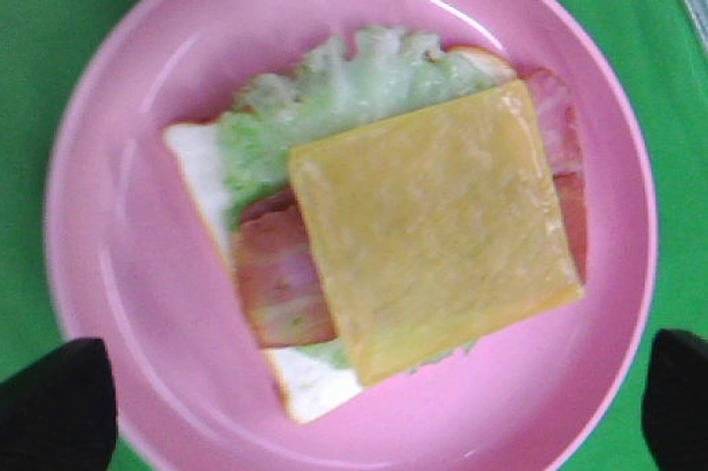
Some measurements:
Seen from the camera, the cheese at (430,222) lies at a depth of 217 mm.
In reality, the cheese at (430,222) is 88 mm wide.
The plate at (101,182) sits 208 mm from the camera.
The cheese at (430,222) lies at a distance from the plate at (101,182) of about 104 mm.
